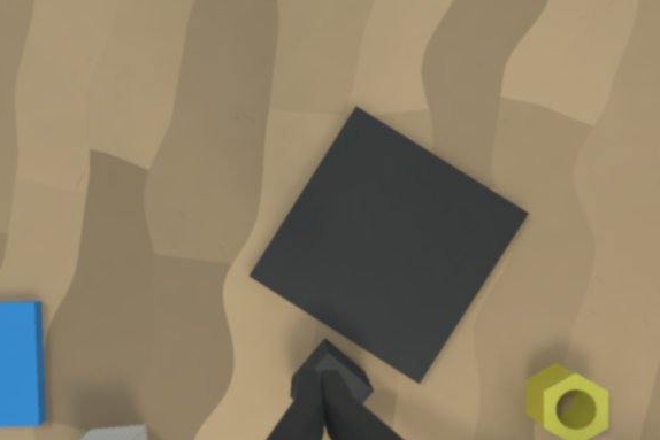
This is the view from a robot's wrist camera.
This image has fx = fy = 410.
### How far should the hand move laterally to line up with the tile at (388, 245)? I need it in millimetres. Roughly is fine. Use a full sentence.
The off-center distance of the tile at (388, 245) from the gripper centerline is 41 millimetres to the right.

### Camera distance of the nut? I need it in millimetres. Roughly is fine. Use a full sentence.
Relative to the camera, the nut sits at a depth of 215 millimetres.

### Relative to the hand, does the nut fall on the left or right? Use a full sentence.
Aligning the TCP with the nut requires a shift to the right.

### How much lateral travel brings the tool tip in line with the spot at pixel (73, 14)? I need it in millimetres. Roughly is fine. Use a full sentence.
With respect to the gripper tips, the lateral displacement of the spot at pixel (73, 14) is 134 millimetres to the left.

### For the fingertips to meet the spot at pixel (289, 2), what sideways, vertical and forward/back shift is required? I need it in millimetres. Roughly is fine. Use a full sentence.
The arm brings its fingertips to the spot at pixel (289, 2) by translating the gripper 12 millimetres to the left, 189 millimetres up and 68 millimetres forward.

### Check the wrist cam and decide if the hand goes up or down to aim at the tile at (388, 245). Use a full sentence.
In image space, the end effector points at the tile at (388, 245) after moving up.

### How much left-right adjustment before the fingers are lined up with the spot at pixel (79, 278)? I need it in millimetres. Roughly is fine. Use a full sentence.
The arm's lateral step to align the jaws with the spot at pixel (79, 278) is 130 millimetres to the left.

### Determine the axial distance between the fingertips and the tile at (388, 245). I need it in millimetres. Roughly is fine. Use a full sentence.
Along the tool axis, the tile at (388, 245) sits beyond the tool tip by 61 millimetres.

